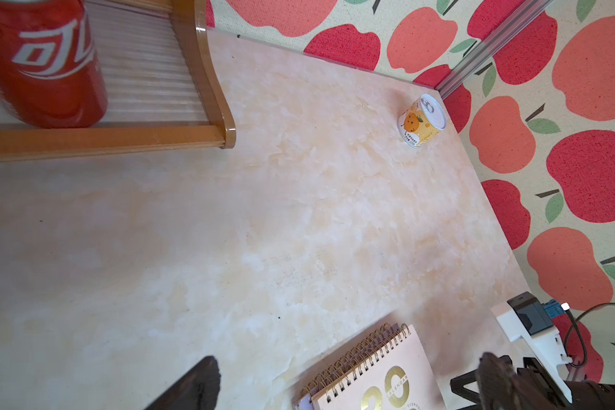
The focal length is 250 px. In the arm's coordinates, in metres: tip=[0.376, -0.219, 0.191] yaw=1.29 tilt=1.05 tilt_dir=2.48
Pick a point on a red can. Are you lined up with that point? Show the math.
Red can: at (45, 62)
Where the gripper would land, going straight down: (237, 362)
Gap right in the picture ≈ -0.159 m
Gap up in the picture ≈ 0.153 m
Picture right, in the arm's axes = (cos(yaw), sin(yaw)) = (cos(1.29), sin(1.29)) = (0.277, 0.961)
Picture up, in the arm's axes = (-sin(yaw), cos(yaw)) = (-0.961, 0.277)
Move = gap right × picture right + gap up × picture up = -0.159 × (0.277, 0.961) + 0.153 × (-0.961, 0.277) = (-0.191, -0.110) m
Target = tip + move = (0.376, -0.219) + (-0.191, -0.110) = (0.185, -0.329) m
Length of the move = √((-0.191)² + (-0.110)²) = 0.220 m
Lined up (within 0.02 m)? 0.220 ≥ 0.02, so no
